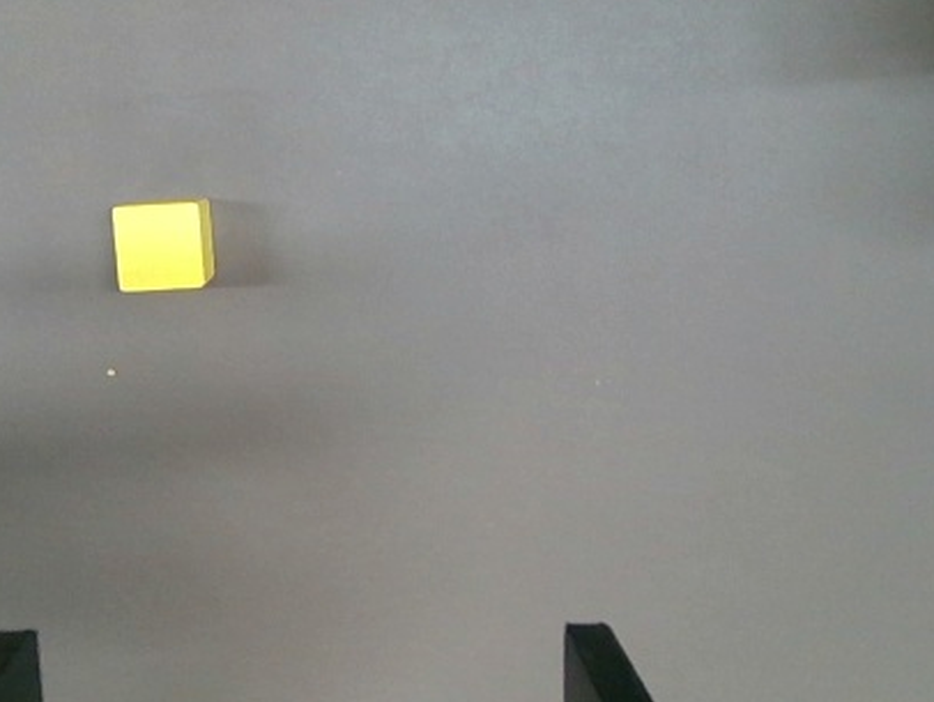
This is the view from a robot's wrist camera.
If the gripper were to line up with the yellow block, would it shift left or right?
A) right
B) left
B) left
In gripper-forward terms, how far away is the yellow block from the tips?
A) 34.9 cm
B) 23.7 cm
A) 34.9 cm
